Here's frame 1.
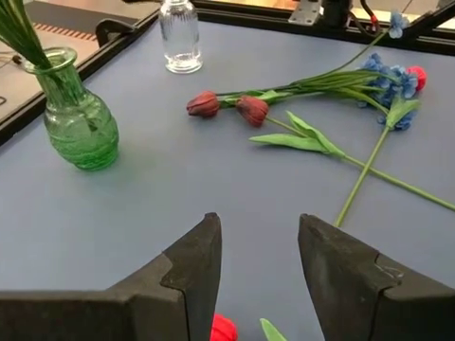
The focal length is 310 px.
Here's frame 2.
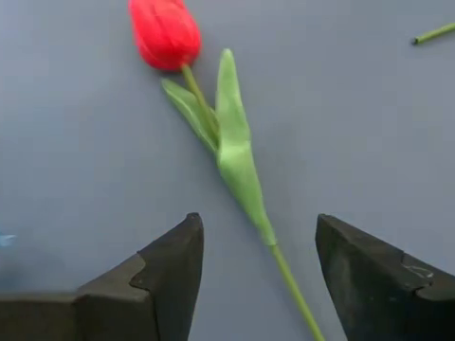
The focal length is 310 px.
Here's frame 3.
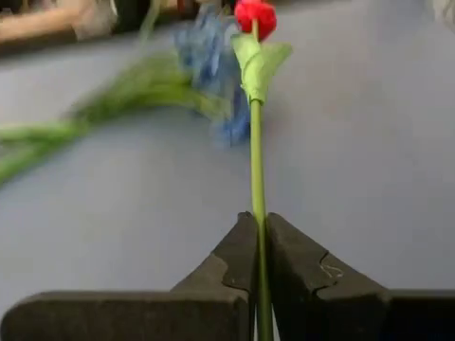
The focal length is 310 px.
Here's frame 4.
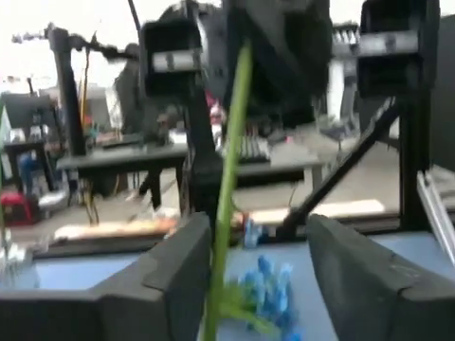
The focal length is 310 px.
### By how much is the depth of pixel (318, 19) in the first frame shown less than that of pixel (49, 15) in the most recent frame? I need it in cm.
275.3cm

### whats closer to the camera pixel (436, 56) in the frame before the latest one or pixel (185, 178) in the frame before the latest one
pixel (185, 178) in the frame before the latest one

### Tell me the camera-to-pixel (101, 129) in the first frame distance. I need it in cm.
34.4cm

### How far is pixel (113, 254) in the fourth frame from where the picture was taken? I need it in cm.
58.3cm

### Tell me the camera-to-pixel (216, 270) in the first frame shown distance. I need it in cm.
9.2cm

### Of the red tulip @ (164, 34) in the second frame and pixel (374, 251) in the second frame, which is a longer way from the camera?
the red tulip @ (164, 34) in the second frame

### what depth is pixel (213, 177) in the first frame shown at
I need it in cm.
36.4cm

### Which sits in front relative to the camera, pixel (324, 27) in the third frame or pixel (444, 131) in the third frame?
pixel (444, 131) in the third frame

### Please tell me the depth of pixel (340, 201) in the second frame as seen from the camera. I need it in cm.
17.9cm

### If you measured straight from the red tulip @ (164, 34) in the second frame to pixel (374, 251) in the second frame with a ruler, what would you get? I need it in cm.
13.9cm

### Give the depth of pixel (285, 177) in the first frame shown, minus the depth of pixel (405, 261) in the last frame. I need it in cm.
29.0cm

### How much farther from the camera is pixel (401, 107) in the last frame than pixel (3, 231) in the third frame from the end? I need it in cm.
32.6cm

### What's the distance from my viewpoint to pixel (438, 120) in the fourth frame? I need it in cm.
338.8cm

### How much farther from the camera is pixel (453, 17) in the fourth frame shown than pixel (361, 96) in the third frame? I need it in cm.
286.1cm

